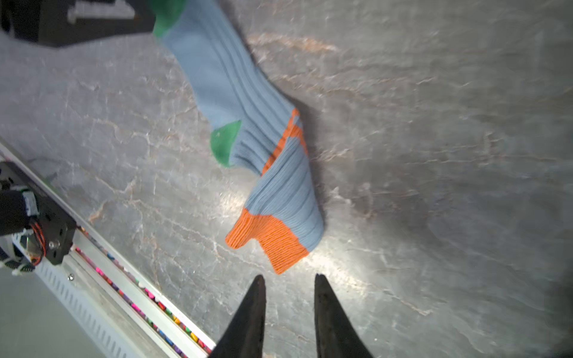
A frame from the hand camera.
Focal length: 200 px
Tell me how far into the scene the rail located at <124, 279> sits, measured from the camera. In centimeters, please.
Approximately 25.8 centimeters.
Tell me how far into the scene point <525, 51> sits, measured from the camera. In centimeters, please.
Approximately 13.3 centimeters.
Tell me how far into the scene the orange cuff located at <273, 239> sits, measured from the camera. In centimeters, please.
Approximately 17.7 centimeters.
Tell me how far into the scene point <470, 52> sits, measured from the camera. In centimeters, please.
Approximately 14.2 centimeters.
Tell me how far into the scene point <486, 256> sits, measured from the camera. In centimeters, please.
Approximately 14.2 centimeters.
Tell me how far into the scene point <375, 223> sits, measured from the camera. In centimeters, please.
Approximately 16.3 centimeters.
